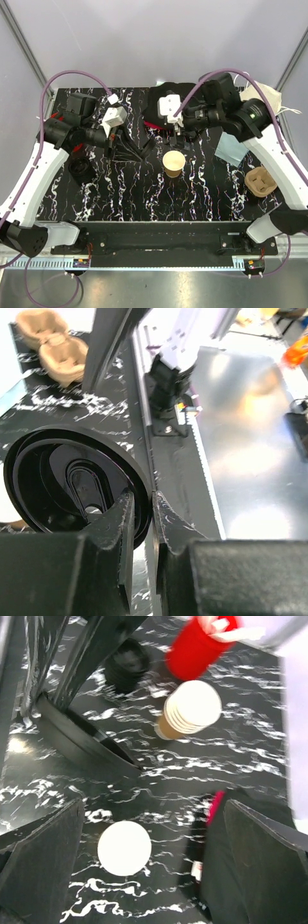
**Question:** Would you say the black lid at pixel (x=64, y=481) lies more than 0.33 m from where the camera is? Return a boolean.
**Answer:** False

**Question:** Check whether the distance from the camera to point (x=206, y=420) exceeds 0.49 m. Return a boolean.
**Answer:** True

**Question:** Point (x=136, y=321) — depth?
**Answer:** 0.126 m.

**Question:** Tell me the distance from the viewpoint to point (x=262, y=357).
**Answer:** 0.865 m.

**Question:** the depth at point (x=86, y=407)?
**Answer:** 0.584 m.

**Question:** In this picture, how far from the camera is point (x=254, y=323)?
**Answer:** 0.958 m.

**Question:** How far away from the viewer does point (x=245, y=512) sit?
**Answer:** 0.556 m.

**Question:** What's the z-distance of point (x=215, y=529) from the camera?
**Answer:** 0.517 m.

